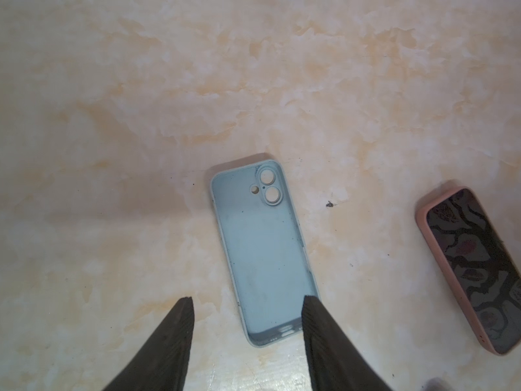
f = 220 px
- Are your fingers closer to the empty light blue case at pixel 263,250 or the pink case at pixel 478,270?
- The empty light blue case — that one's closer.
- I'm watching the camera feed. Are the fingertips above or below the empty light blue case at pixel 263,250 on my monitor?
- The fingertips appear below the empty light blue case at pixel 263,250 in the photo.
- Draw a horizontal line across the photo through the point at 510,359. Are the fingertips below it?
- No.
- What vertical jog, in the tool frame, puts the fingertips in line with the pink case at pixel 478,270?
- The gripper's vertical error to the pink case at pixel 478,270, expressed in its own frame, is 87 mm down.
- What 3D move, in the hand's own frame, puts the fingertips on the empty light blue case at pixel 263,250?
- It's 19 mm right, 58 mm down and 101 mm forward.
